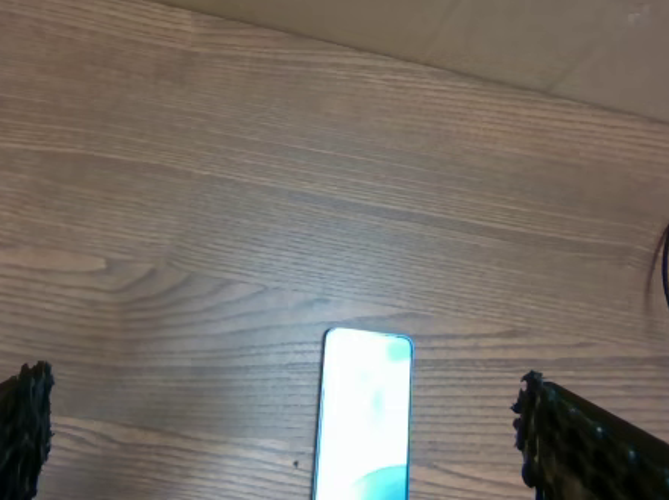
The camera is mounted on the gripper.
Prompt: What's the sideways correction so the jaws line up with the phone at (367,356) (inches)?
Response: The lateral move that lines the hand up with the phone at (367,356) is 2.5 inches right.

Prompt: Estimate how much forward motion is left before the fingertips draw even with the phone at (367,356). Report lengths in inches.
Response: Measured along the approach axis, the fingertips are short of the phone at (367,356) by 9.7 inches.

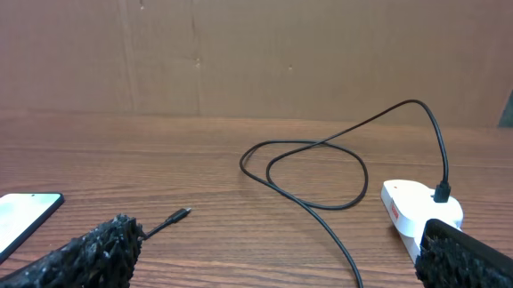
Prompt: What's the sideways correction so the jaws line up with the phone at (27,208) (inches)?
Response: The lateral move that lines the hand up with the phone at (27,208) is 12.2 inches left.

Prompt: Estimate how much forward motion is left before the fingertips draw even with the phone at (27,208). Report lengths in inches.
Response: Measured along the approach axis, the fingertips are short of the phone at (27,208) by 7.9 inches.

